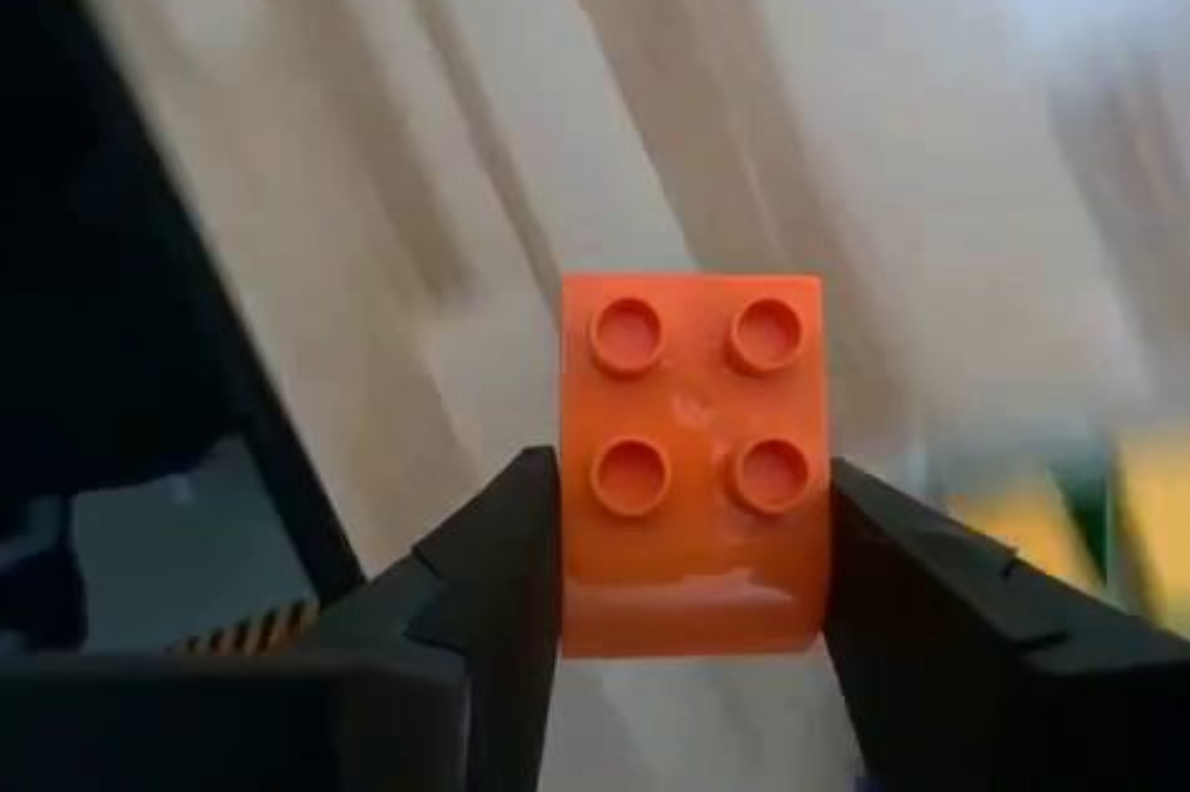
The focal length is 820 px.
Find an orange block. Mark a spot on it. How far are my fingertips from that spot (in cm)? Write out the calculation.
Where the fingertips would meet: pixel (692, 489), depth ≈ 10.9 cm
Orange block: pixel (694, 354), depth ≈ 9.9 cm
Forward = object depth - fingertip depth = 9.9 - 10.9 = -1.0 cm
Right of the fingertips ≈ -0.1 cm
Down from the fingertips ≈ -1.8 cm
Total distance = sqrt(forward^2 + right^2 + down^2) = sqrt((-1.0)^2 + (-0.1)^2 + (-1.8)^2) = 2.1 cm
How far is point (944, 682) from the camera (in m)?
0.073
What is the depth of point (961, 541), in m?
0.079
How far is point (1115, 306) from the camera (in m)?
0.191
